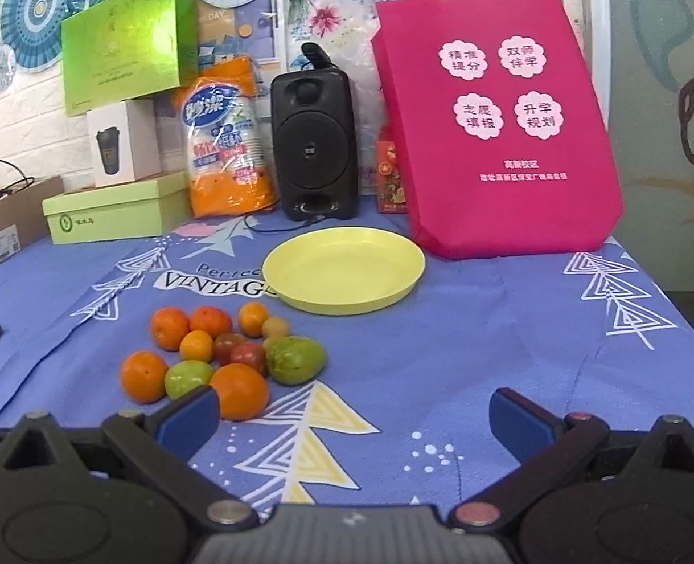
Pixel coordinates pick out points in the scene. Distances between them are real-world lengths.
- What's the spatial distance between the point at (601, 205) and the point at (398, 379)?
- Around 39.2 cm.
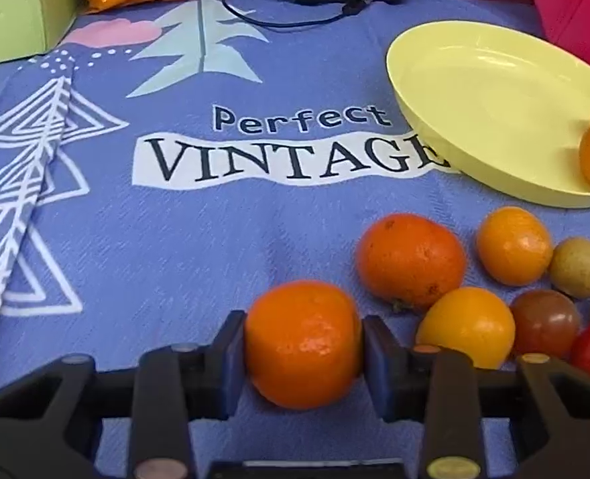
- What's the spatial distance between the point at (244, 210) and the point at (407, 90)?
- Around 13.1 cm.
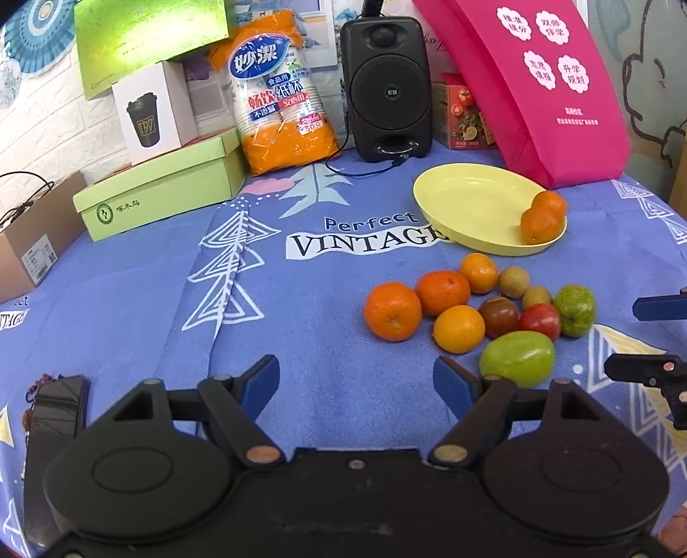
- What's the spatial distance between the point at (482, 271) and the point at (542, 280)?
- Around 7.0 cm.
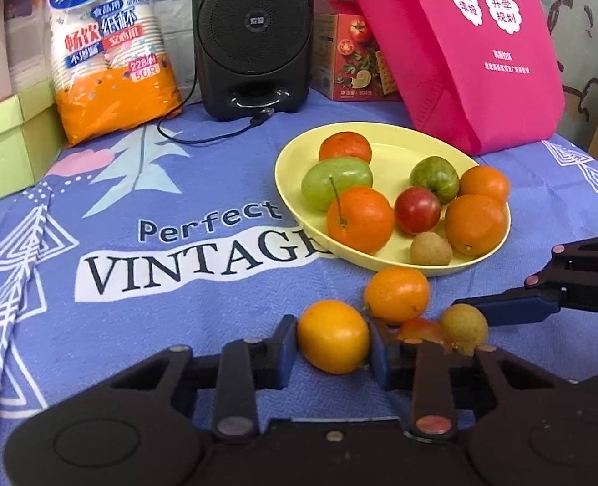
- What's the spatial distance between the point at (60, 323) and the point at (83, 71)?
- Around 27.5 cm.
